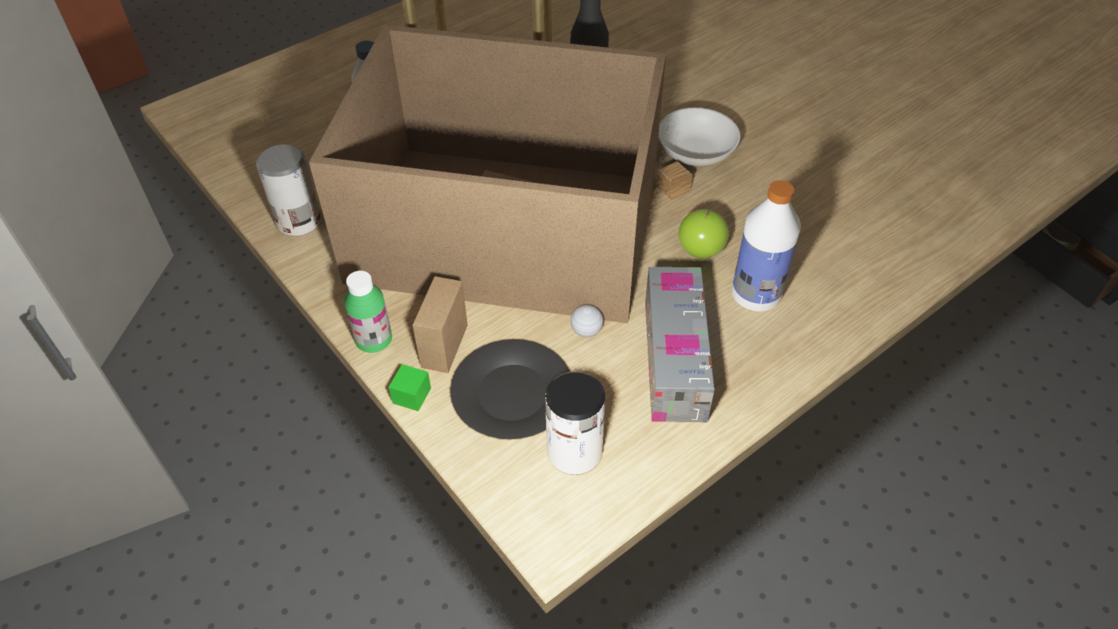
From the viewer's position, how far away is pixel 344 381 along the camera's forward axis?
1998mm

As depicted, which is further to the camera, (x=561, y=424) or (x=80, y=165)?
(x=80, y=165)

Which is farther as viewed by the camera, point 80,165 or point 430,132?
point 80,165

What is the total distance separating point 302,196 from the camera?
129.2 centimetres

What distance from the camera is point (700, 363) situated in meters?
1.100

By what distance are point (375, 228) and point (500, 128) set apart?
0.308 m

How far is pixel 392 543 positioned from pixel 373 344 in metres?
0.693

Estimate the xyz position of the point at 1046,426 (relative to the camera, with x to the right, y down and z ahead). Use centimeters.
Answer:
(101.3, 23.3, 191.5)

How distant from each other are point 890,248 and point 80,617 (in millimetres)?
1524

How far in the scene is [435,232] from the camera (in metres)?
1.167

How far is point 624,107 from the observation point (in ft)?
4.332

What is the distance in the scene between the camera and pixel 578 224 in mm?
1110

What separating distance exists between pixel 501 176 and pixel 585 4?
0.287 metres

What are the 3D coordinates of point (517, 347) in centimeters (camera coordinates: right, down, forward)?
(-5.3, 4.3, 119.2)

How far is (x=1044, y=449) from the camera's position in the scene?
6.169 feet

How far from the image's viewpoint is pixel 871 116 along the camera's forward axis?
151.5 centimetres

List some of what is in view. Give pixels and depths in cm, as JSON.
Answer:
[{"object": "plate", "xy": [505, 388], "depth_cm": 116.1}, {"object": "ball", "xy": [586, 321], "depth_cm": 118.7}]

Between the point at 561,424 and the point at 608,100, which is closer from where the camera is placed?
the point at 561,424
